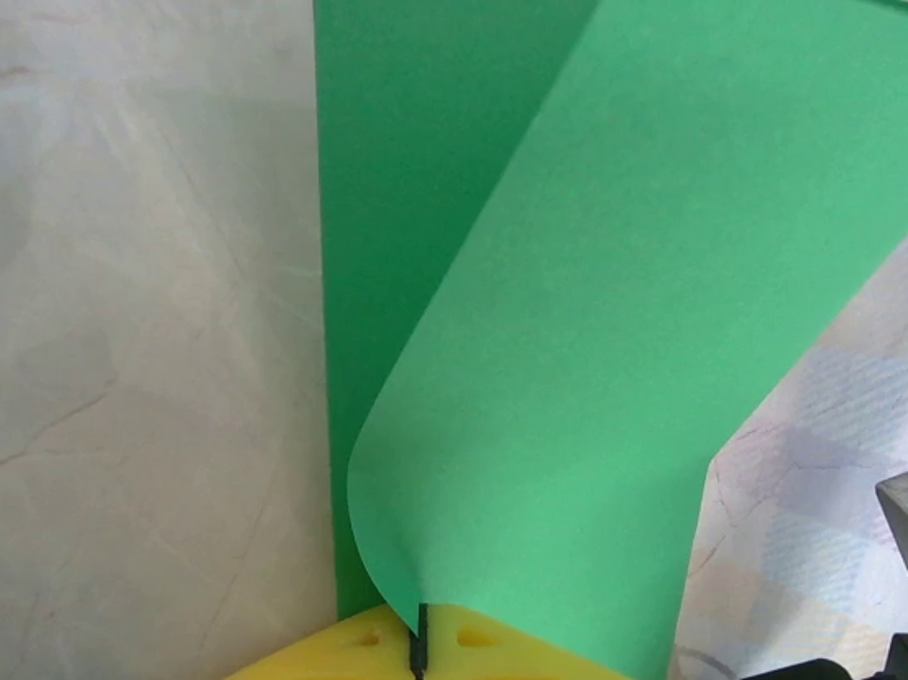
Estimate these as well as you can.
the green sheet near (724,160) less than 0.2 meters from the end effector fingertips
yes
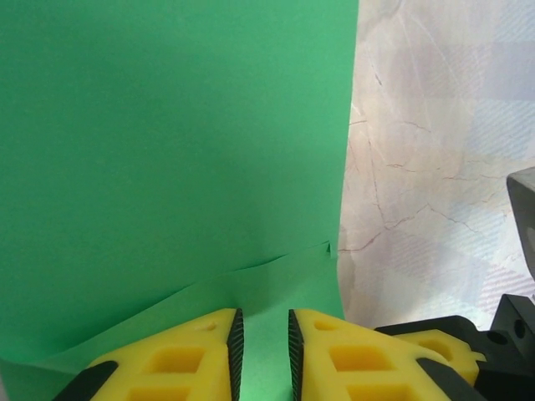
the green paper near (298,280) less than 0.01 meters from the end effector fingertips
no
